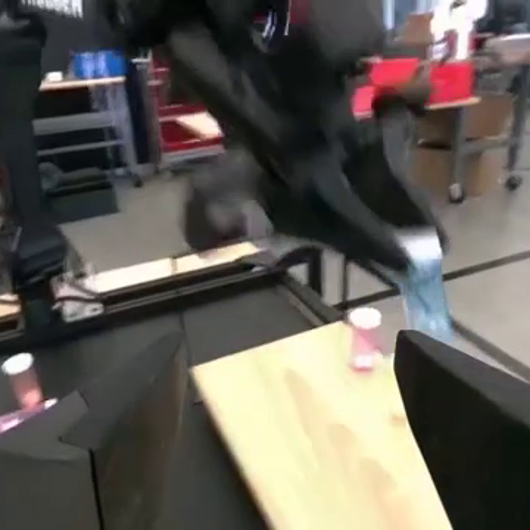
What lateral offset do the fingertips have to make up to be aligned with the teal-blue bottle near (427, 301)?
9.3 cm right.
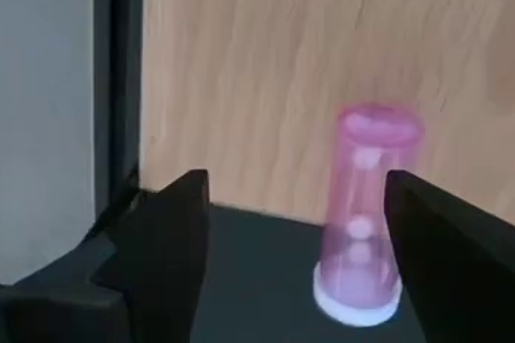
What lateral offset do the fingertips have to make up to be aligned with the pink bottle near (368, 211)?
2.0 cm right.
